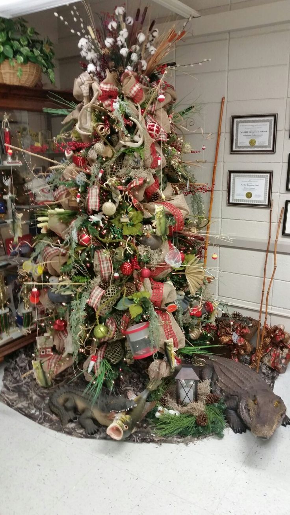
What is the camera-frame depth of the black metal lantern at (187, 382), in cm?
218.8
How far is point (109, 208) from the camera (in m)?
2.049
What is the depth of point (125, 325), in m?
2.139
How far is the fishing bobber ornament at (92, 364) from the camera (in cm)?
218.8
